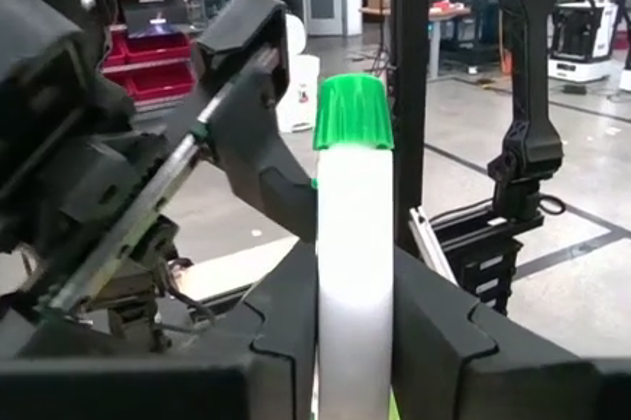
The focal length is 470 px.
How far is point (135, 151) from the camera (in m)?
0.154
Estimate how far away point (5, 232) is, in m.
0.135
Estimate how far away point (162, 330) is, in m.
0.542
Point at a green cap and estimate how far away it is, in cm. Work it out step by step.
Position in the image: (353, 119)
Endpoints: (318, 112), (389, 111)
Span in the image = √((389 - 318)² + (112 - 111)²) = 71 px
True span ≈ 1.4 cm
Depth = focal length · true span / span in the image = 470 · 1.4 / 71 = 9.3 cm
